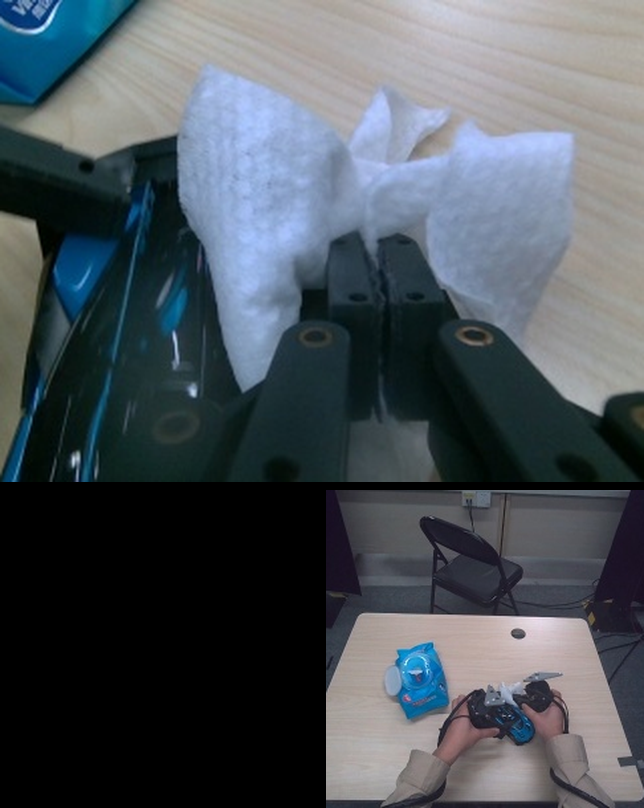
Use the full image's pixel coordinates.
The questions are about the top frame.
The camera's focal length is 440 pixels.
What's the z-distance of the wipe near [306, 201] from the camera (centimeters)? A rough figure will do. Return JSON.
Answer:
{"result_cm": 7}
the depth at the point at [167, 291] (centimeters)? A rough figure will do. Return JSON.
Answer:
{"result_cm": 8}
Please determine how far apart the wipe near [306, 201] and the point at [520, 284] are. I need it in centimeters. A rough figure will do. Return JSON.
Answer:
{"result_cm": 4}
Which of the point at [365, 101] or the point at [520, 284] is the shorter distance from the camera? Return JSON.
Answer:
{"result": "point at [520, 284]"}
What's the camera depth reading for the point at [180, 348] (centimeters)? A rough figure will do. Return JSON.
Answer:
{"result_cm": 8}
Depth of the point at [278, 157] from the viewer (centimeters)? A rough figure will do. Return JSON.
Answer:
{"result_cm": 7}
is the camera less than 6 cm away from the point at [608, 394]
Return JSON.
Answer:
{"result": false}
